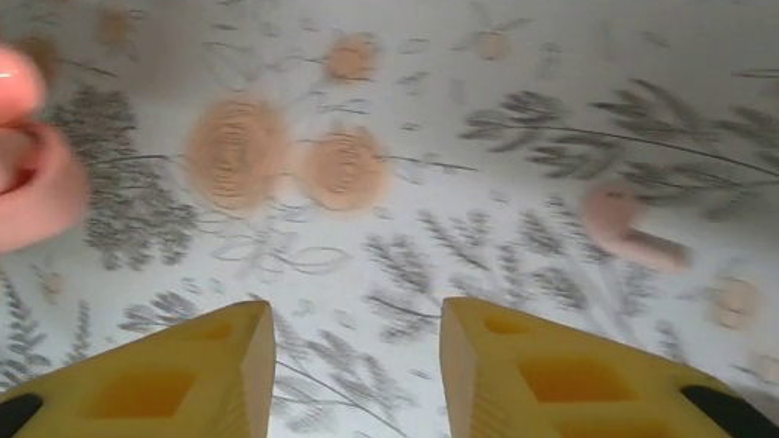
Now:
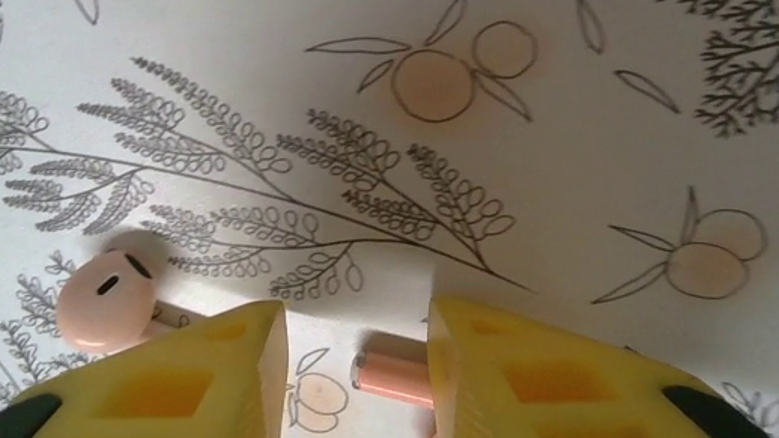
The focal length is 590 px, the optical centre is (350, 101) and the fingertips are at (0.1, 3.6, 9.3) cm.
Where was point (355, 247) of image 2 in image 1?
[763, 187]
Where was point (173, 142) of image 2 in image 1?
[649, 123]
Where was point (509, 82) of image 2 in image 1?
out of view
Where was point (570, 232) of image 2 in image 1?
out of view
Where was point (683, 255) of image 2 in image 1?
out of view
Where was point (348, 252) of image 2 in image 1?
[758, 190]
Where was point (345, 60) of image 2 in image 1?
[758, 80]
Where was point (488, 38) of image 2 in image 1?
out of view
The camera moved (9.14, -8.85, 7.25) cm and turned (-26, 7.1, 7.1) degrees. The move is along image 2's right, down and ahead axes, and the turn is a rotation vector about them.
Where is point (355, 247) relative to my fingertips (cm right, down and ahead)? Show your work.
Same point in image 1: (763, 187)
Lens distortion: small
Corrected for the turn = (763, 187) rotated by (26, -7.1, -7.1) degrees = (672, -131)
Shift in y = -131 - 247 = -378 px
Pixels from centre = -131 - 101 = -232 px
Depth = (focal length * move down - pixels from centre * move ahead) / shift = (590 * (-8.85) - (-232) * 7.25) / (-378) = (-5221.5 - (-1682)) / (-378) = -3539.5 / (-378) = 9.4 cm
Right of the camera = (x - centre x) * depth / focal length = (355 - 350) * 9.4 / 590 = 0.1 cm
Down from the camera = (y - centre y) * depth / focal length = (247 - 101) * 9.4 / 590 = 2.3 cm
From the fingertips = (right, down, depth) - fingertips = (0.1, 2.3, 9.4) - (0.1, 3.6, 9.3) = (0.0, -1.3, 0.1) cm
If I closed now, would that point be between the fingertips? maybe
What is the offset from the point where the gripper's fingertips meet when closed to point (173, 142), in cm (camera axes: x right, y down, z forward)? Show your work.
Same point in image 1: (649, 123)
Lens distortion: small
Corrected for the turn = (649, 123) rotated by (26, -7.1, -7.1) degrees = (570, -189)
Shift in x = 570 - 173 = 397 px
Pixels from centre = 570 - 350 = 220 px
Depth = (focal length * move right - pixels from centre * move ahead) / shift = (590 * 9.14 - 220 * 7.25) / 397 = (5392.6 - 1595) / 397 = 3797.6 / 397 = 9.6 cm
Right of the camera = (x - centre x) * depth / focal length = (173 - 350) * 9.6 / 590 = -2.9 cm
Down from the camera = (y - centre y) * depth / focal length = (142 - 101) * 9.6 / 590 = 0.7 cm
From the fingertips = (right, down, depth) - fingertips = (-2.9, 0.7, 9.6) - (0.1, 3.6, 9.3) = (-3.0, -2.9, 0.3) cm
If I closed now, would that point be between the fingertips? no
